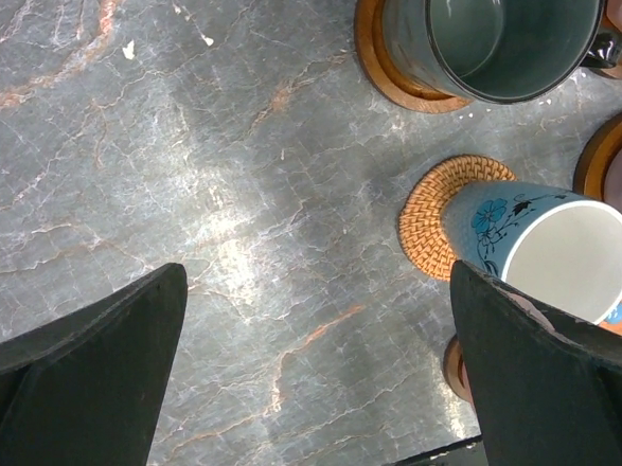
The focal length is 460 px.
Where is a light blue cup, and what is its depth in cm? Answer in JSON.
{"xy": [550, 240], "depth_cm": 27.3}
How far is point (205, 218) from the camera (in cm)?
31.6
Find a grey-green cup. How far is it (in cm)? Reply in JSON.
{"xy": [494, 18], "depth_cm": 29.1}
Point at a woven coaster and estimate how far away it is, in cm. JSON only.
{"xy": [459, 169], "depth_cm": 33.1}
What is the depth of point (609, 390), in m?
0.07
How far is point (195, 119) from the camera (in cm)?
29.6
